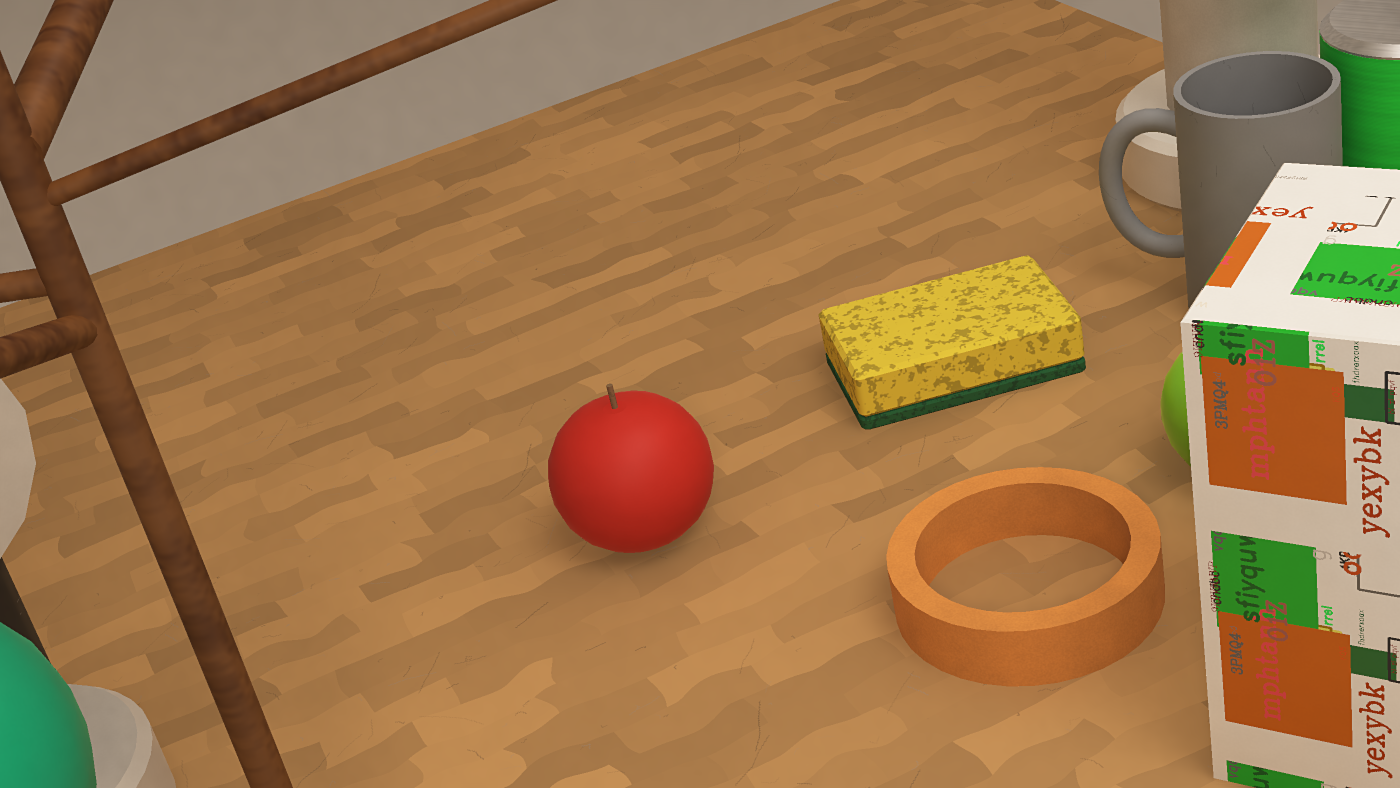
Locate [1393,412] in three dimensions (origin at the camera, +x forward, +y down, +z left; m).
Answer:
(0.509, 0.005, -0.180)

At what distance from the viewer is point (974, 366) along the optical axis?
2.668 feet

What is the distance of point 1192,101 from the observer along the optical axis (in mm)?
821

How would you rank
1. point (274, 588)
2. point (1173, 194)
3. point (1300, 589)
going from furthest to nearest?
point (1173, 194)
point (274, 588)
point (1300, 589)

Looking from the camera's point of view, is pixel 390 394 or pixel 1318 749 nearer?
pixel 1318 749

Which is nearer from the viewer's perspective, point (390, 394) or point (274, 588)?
point (274, 588)

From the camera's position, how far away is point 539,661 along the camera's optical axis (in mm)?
728

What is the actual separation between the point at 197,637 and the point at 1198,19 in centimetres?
59.6

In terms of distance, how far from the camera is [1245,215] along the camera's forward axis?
793 millimetres

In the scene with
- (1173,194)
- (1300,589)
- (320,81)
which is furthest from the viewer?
(1173,194)

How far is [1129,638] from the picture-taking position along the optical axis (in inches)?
26.26

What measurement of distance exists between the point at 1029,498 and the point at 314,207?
55.1cm

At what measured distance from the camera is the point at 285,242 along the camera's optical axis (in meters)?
1.097

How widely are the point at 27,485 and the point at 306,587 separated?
201mm

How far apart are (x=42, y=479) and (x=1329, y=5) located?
2.571 m

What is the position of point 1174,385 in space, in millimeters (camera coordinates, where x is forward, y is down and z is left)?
(725, -3, -176)

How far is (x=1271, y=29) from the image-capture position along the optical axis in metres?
0.888

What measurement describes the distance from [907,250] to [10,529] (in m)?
0.476

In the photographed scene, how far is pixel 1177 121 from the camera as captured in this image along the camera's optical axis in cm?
80.2

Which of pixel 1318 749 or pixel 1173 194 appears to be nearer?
pixel 1318 749

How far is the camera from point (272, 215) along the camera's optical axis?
113.3 cm

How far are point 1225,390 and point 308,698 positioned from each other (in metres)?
0.373

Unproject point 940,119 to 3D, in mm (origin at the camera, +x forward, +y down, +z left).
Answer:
(1070, -150, -132)
